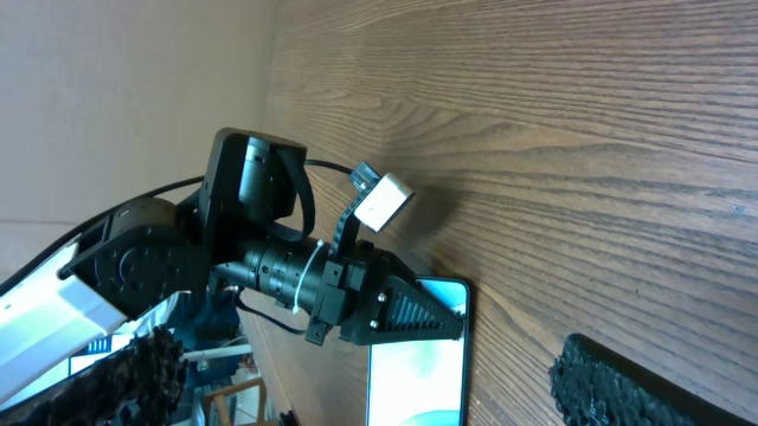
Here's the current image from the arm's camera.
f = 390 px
Question: The phone at pixel column 417, row 368, left or right of the fingertips, and how much? No need to be exact.
Answer: Probably 3cm right.

Question: How far ahead of the fingertips, along the approach axis, is the phone at pixel column 417, row 368? No need to be exact.
Answer: Approximately 17cm.

